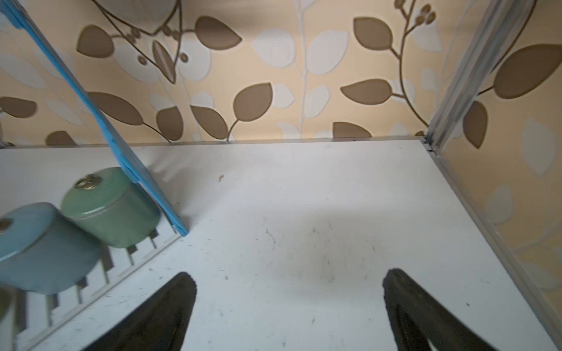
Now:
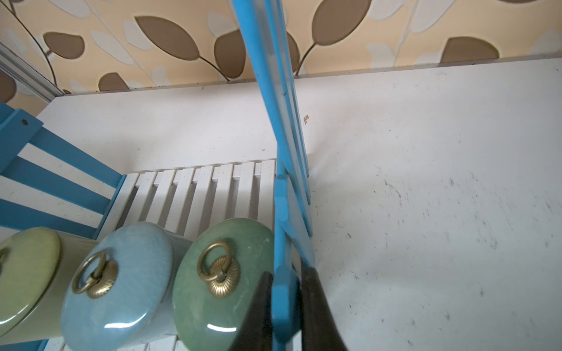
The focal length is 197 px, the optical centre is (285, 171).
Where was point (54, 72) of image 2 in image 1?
[2, 127]
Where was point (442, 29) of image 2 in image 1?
[326, 116]
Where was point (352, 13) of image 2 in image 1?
[260, 102]
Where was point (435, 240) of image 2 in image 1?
[291, 279]
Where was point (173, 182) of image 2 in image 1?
hidden
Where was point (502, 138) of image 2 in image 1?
[357, 196]
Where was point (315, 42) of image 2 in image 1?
[238, 119]
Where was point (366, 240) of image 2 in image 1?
[238, 281]
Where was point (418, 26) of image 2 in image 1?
[308, 113]
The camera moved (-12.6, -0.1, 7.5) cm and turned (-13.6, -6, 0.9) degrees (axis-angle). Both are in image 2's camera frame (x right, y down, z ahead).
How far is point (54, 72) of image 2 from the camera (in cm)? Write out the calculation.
In image 1: (2, 127)
Lens distortion: small, but non-square pixels can throw off triangulation
Depth ≈ 47.0 cm
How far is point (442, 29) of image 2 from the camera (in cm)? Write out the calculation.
In image 1: (326, 116)
Lens distortion: small, but non-square pixels can throw off triangulation
Depth ≈ 33.1 cm
